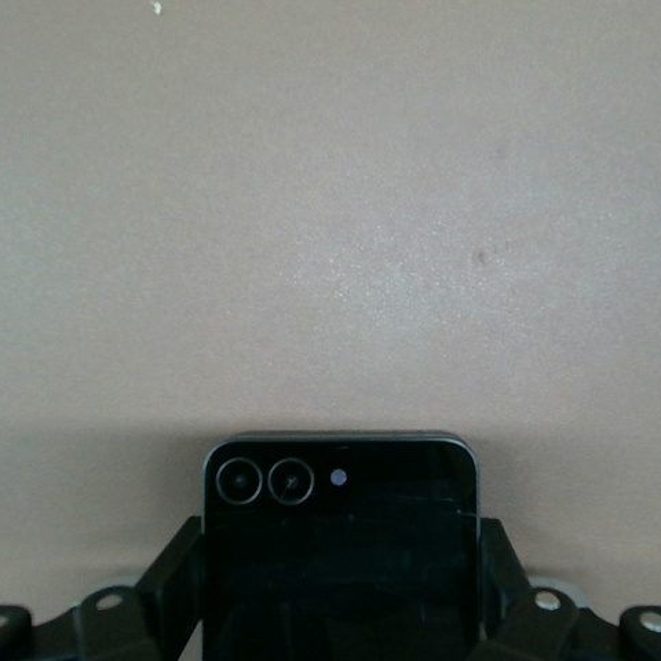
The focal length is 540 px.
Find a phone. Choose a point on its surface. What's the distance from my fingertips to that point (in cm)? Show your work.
Where the fingertips would meet: at (344, 538), depth ≈ 16.4 cm
Phone: at (343, 533), depth ≈ 13.2 cm
Ahead = object depth − fingertip depth = 13.2 − 16.4 = -3.2 cm
Right of the fingertips ≈ 0.2 cm
Down from the fingertips ≈ -1.3 cm
Distance = √(ahead² + right² + down²) = √((-3.2)² + 0.2² + (-1.3)²) = 3.5 cm
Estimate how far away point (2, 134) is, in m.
0.155
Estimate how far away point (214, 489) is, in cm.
13.3
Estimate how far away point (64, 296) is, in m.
0.152
